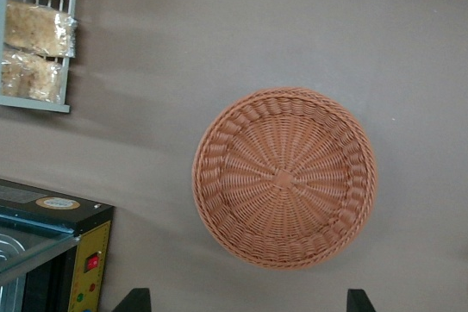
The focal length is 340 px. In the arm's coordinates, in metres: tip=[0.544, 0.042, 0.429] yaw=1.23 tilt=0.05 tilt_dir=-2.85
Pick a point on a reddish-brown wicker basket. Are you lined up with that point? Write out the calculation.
Reddish-brown wicker basket: at (284, 176)
Spot straight below the gripper: (274, 186)
Error right in the picture ≈ 0.017 m
Error up in the picture ≈ 0.018 m
Picture right, in the arm's axes = (cos(yaw), sin(yaw)) = (cos(1.23), sin(1.23)) = (0.334, 0.942)
Picture up, in the arm's axes = (-sin(yaw), cos(yaw)) = (-0.942, 0.334)
Move = error right × picture right + error up × picture up = 0.017 × (0.334, 0.942) + 0.018 × (-0.942, 0.334) = (-0.011, 0.022) m
Target = tip + move = (0.544, 0.042) + (-0.011, 0.022) = (0.533, 0.064) m
Length of the move = √((-0.011)² + 0.022²) = 0.025 m
Lined up (within 0.02 m)? 0.025 ≥ 0.02, so no
